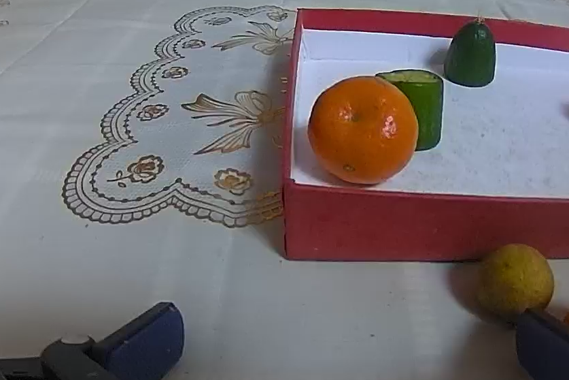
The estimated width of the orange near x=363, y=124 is 4.3 cm.
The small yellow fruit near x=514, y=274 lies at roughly 15.3 cm from the camera.
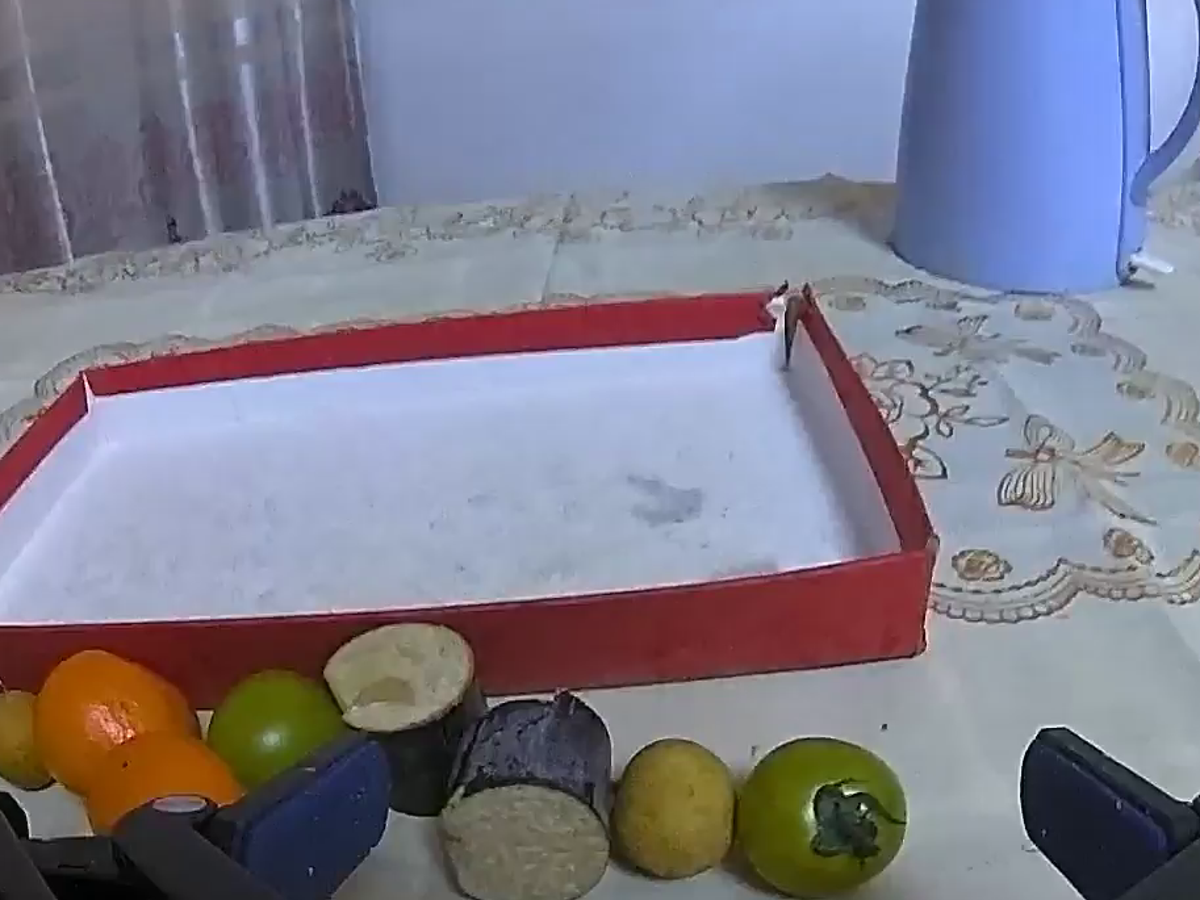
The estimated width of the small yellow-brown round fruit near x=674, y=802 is 2.5 cm.
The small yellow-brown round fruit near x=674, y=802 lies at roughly 18.9 cm from the camera.
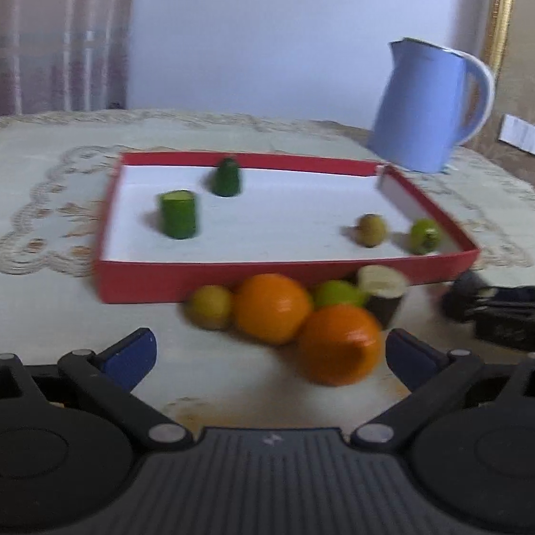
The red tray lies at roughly 35.7 cm from the camera.
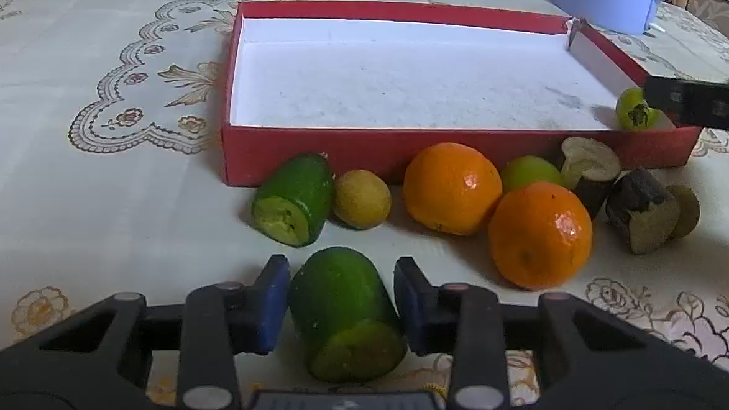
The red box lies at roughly 32.4 cm from the camera.
